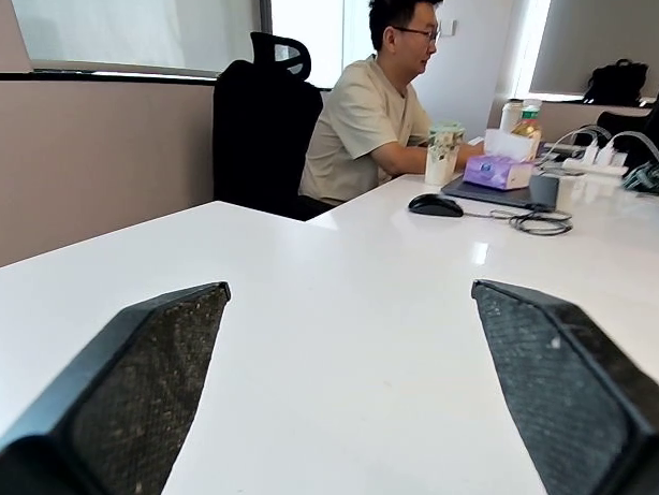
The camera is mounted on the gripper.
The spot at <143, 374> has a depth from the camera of 2.4 in.
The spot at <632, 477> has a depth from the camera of 1.7 in.
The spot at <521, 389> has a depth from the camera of 2.8 in.
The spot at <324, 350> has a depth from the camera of 11.3 in.
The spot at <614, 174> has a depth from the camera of 37.5 in.
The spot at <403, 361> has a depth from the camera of 10.9 in.
